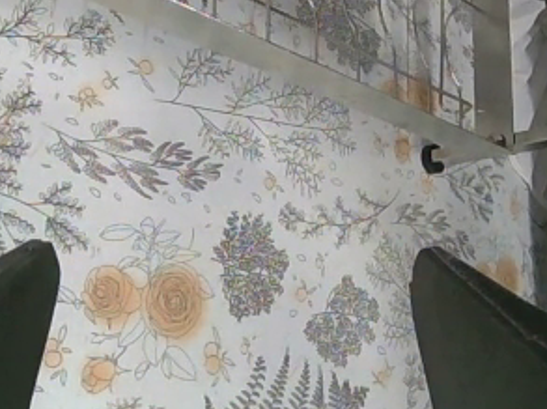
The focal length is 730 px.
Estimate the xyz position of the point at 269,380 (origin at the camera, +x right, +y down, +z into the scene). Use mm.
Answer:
(-3, 103, 432)

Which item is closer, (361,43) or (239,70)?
(239,70)

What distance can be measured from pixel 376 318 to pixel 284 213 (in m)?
0.111

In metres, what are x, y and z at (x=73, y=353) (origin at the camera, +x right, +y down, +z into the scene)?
(-0.095, 0.071, 0.344)

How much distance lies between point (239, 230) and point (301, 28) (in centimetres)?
14.9

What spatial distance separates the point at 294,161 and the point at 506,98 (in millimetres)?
180

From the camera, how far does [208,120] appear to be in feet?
1.370

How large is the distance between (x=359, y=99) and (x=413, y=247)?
6.06 inches

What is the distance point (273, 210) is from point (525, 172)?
33.6 cm

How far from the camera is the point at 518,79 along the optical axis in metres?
0.692

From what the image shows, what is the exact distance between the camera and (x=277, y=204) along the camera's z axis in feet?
1.477

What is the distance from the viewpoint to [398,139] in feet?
1.800

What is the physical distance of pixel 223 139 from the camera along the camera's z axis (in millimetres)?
423

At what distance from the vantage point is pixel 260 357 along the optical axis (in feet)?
1.406

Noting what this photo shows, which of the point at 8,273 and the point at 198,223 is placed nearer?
the point at 8,273

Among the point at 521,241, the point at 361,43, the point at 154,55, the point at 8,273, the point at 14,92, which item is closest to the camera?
the point at 8,273

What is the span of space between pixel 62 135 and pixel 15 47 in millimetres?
47

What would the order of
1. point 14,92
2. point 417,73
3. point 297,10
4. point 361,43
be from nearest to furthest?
point 14,92
point 297,10
point 361,43
point 417,73

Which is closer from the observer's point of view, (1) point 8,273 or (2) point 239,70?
(1) point 8,273

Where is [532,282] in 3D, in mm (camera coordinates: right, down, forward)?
(236, 71, 673)

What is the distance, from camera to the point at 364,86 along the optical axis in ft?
1.356

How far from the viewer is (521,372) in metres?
0.094

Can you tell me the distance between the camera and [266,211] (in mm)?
443
